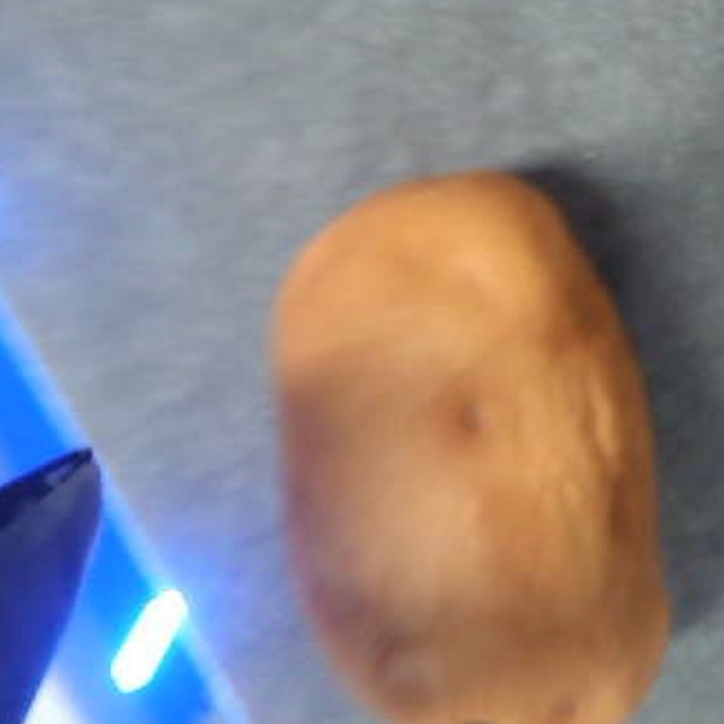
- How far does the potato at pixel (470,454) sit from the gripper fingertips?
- The gap from the gripper tips to the potato at pixel (470,454) is around 0.006 metres.
